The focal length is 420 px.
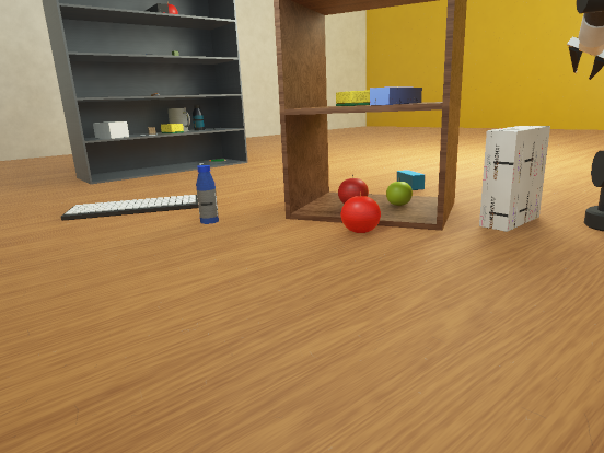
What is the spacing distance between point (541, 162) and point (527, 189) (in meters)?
0.072

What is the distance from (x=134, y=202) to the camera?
4.043ft

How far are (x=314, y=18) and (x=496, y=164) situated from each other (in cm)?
59.0

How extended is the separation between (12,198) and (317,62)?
3.764ft

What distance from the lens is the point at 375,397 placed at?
15.88 inches

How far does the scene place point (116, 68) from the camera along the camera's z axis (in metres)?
1.892

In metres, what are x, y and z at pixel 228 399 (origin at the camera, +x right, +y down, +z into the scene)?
(-0.071, 0.168, 0.410)

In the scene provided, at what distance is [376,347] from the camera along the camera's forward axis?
0.486 metres

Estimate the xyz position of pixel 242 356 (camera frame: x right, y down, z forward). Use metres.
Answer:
(-0.068, 0.147, 0.481)

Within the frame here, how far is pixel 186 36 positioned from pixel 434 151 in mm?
1374

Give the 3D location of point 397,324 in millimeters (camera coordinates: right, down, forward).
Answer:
(121, 124, 534)

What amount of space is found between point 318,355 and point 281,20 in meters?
0.753

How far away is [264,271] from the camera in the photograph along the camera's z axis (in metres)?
0.723

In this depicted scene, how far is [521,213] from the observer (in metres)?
0.904

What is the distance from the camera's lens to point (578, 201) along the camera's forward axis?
1.090 metres

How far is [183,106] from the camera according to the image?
2112 millimetres

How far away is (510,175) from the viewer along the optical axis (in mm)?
847

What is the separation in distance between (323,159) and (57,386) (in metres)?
0.913
